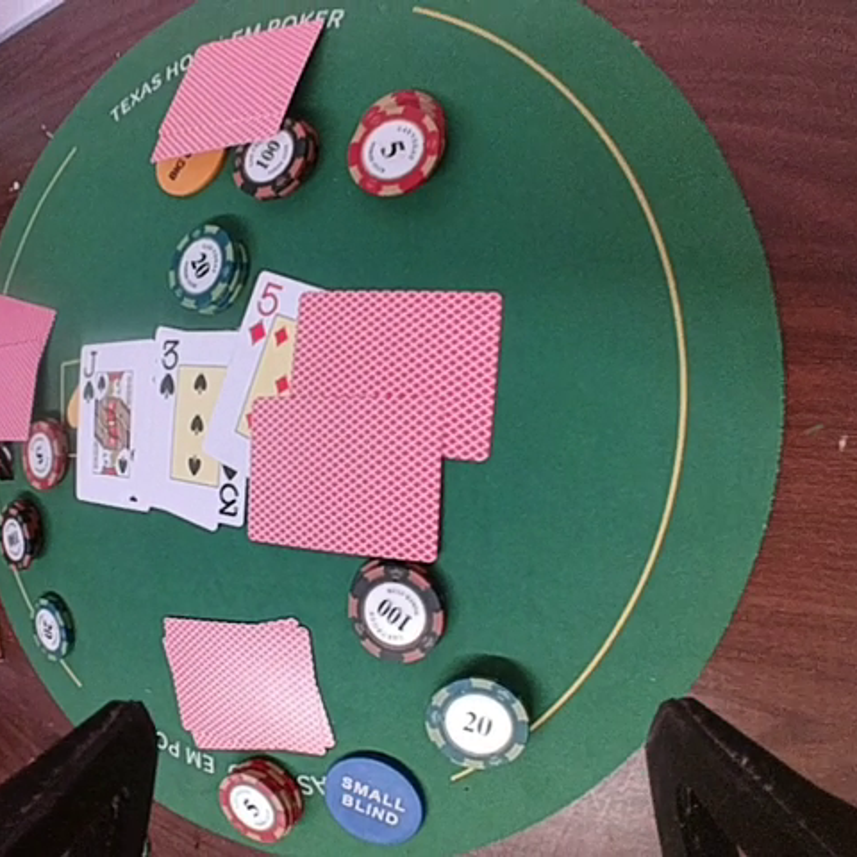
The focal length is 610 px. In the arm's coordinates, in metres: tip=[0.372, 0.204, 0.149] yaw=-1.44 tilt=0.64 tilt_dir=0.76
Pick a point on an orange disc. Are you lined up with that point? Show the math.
Orange disc: pixel (183, 177)
Where the gripper would land if it went straight down: (545, 598)
Error right in the picture ≈ -0.169 m
Error up in the picture ≈ 0.199 m
Picture right, in the arm's axes = (cos(yaw), sin(yaw)) = (cos(-1.44), sin(-1.44)) = (0.130, -0.991)
Picture up, in the arm's axes = (-sin(yaw), cos(yaw)) = (0.991, 0.130)
Move = error right × picture right + error up × picture up = -0.169 × (0.130, -0.991) + 0.199 × (0.991, 0.130) = (0.175, 0.193) m
Target = tip + move = (0.372, 0.204) + (0.175, 0.193) = (0.547, 0.397) m
Length of the move = √(0.175² + 0.193²) = 0.261 m
Lined up (within 0.02 m)? 0.261 ≥ 0.02, so no
